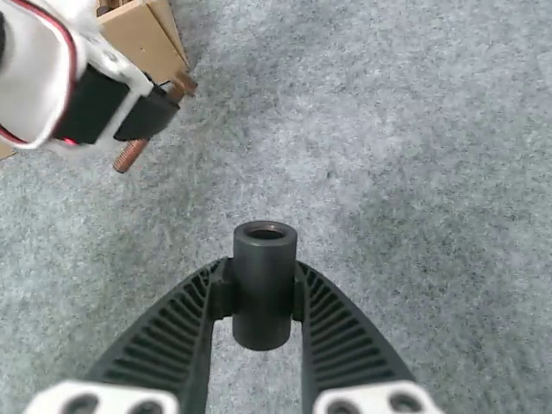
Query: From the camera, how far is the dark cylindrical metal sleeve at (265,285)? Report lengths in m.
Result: 0.118 m.
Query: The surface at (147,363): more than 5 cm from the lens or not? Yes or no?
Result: Yes.
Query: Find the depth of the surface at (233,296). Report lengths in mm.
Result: 123 mm.
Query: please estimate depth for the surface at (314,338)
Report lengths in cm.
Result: 9.7 cm.
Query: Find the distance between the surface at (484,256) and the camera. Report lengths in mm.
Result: 213 mm.
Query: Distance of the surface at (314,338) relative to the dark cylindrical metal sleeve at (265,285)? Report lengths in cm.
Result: 2.7 cm.
